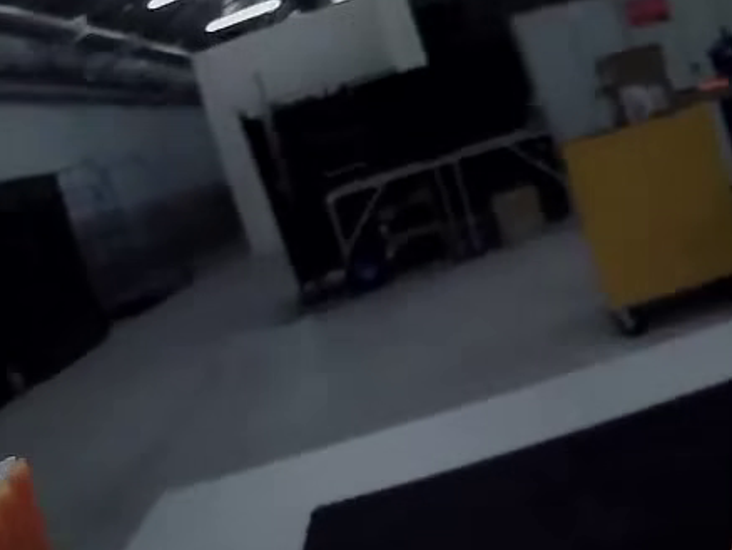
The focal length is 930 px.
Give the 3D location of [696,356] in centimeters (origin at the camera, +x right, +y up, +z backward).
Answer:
(39.6, -9.5, -104.8)

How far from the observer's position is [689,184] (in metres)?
3.455

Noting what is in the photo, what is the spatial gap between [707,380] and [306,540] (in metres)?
0.460

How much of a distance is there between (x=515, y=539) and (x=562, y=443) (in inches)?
8.09

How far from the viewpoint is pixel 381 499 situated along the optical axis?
36.23 inches

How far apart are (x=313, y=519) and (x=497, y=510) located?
0.216m

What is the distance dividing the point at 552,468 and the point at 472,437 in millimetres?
186

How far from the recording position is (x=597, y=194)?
11.689 feet

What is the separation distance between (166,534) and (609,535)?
55.3 centimetres

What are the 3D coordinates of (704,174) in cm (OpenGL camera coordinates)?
(133.5, 41.4, -343.2)

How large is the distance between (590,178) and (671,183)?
1.072 ft

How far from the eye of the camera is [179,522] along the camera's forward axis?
3.418 ft

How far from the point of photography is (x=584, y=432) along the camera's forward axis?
0.921 meters

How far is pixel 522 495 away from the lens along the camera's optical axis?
2.648ft

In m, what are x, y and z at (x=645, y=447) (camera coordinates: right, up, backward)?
(0.261, -0.159, -0.819)

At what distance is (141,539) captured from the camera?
1.022m

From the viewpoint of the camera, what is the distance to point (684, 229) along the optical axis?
350.6 centimetres

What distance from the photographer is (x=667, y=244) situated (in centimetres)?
353.9
